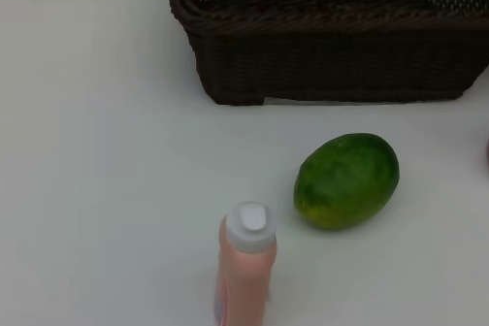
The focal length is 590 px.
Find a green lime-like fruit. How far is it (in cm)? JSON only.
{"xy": [346, 180], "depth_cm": 40.8}
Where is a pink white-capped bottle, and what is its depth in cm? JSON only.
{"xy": [246, 273], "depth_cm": 32.9}
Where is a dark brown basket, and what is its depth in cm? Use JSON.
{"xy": [328, 49], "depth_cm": 47.8}
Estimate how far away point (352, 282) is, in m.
0.426
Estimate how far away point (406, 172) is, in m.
0.493
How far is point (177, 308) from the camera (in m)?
0.413
